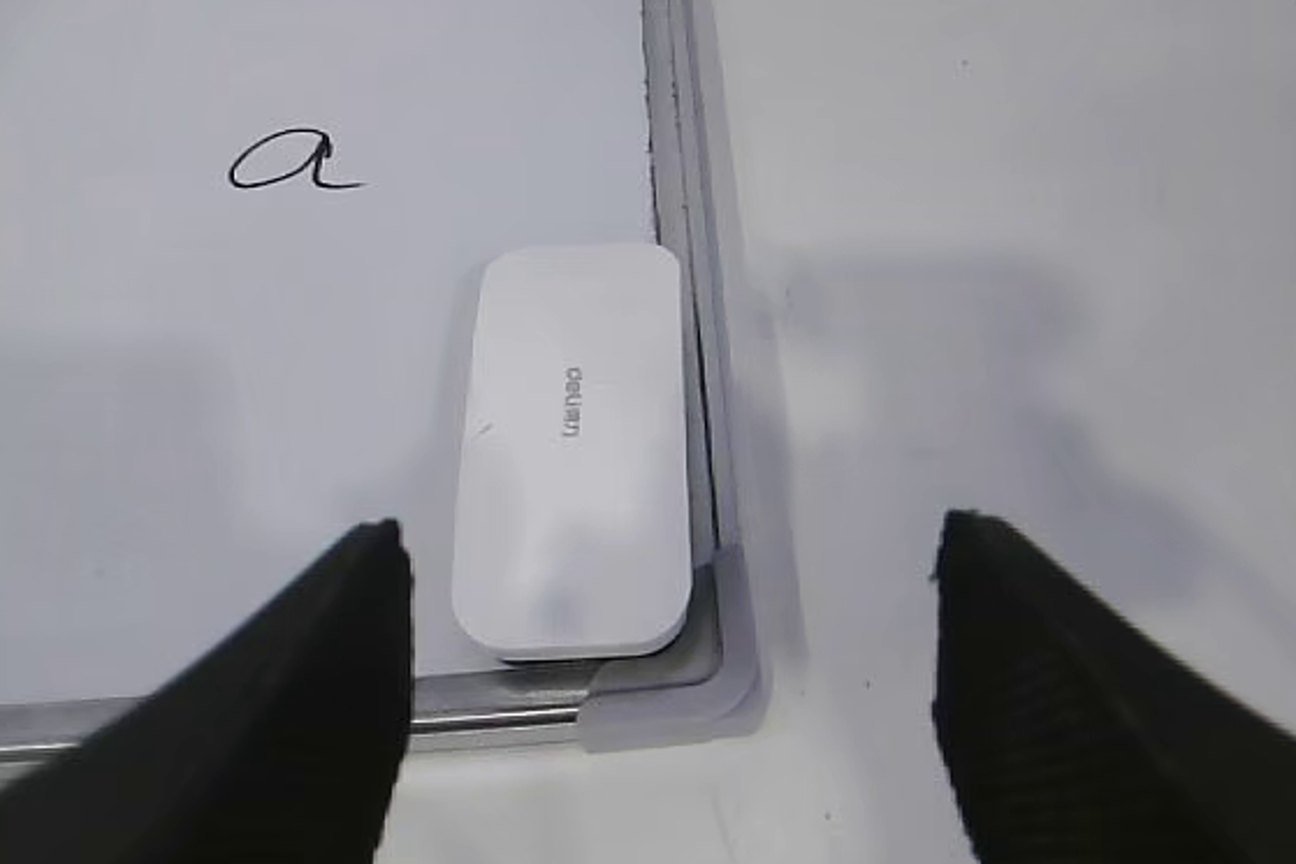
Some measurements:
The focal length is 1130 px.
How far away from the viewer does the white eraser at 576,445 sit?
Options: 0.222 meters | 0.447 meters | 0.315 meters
0.315 meters
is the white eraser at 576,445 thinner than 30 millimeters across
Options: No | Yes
No
